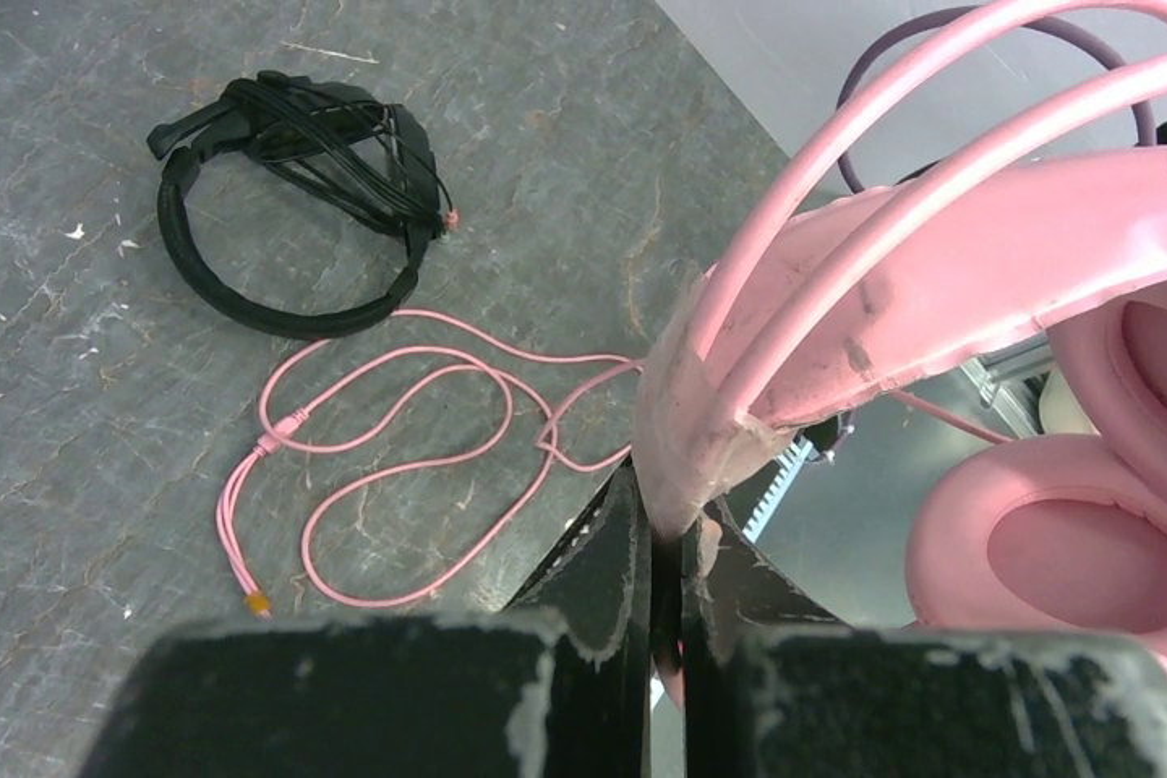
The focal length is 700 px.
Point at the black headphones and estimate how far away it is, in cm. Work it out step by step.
Location: (287, 120)
Edge pixels: (170, 254), (432, 154)
Apparent span = √((432 − 170)² + (254 − 154)²) = 280 px
Physical span ≈ 17.0 cm
Distance = focal length × physical span ÷ apparent span = 700 × 17.0 ÷ 280 = 42.5 cm
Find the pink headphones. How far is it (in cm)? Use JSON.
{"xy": [1166, 252], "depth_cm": 10.5}
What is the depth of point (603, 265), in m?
0.624
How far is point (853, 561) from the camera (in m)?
0.665
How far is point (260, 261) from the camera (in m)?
0.468
